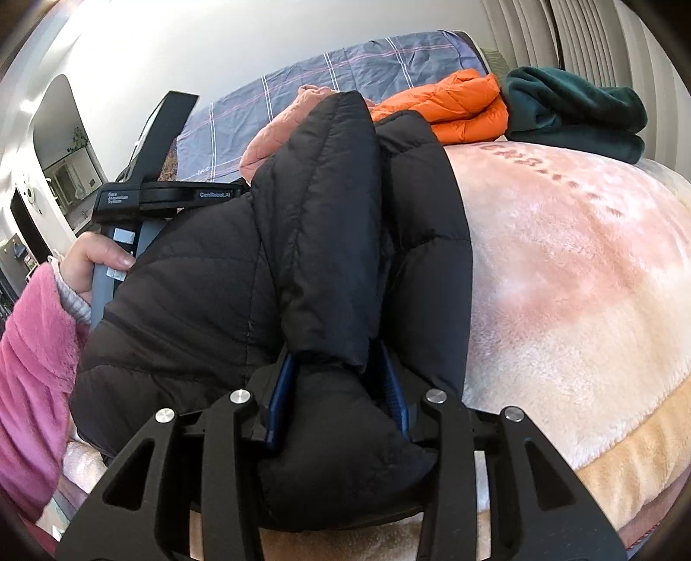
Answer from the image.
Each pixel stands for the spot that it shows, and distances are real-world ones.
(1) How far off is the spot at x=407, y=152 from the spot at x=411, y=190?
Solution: 3.1 cm
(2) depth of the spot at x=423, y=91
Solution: 28.4 cm
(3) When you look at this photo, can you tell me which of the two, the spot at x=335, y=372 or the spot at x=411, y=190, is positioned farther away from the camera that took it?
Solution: the spot at x=411, y=190
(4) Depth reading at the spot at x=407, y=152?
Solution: 13.6 cm
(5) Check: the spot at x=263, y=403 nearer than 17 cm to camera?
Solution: yes
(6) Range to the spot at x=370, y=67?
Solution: 85.2 cm
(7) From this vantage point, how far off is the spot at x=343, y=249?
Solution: 10.7 cm
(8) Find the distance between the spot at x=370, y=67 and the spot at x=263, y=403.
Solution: 122.8 cm
